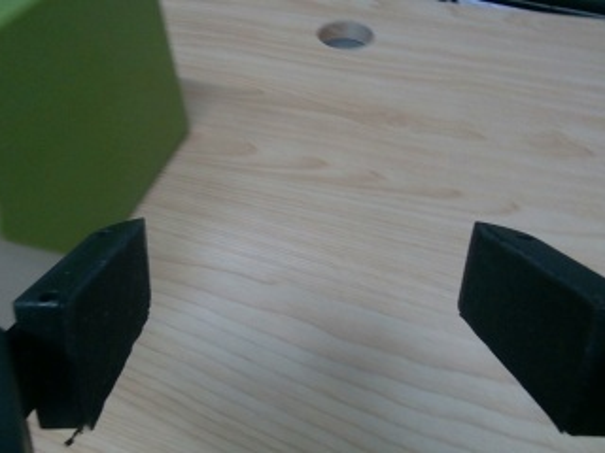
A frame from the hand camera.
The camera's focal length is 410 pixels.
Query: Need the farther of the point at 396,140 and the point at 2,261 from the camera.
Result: the point at 396,140
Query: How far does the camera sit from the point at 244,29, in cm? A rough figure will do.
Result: around 38 cm
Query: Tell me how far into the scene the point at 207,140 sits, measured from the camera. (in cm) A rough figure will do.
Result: around 29 cm
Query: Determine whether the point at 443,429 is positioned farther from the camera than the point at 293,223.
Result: no
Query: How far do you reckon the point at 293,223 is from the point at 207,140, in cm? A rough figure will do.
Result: around 10 cm
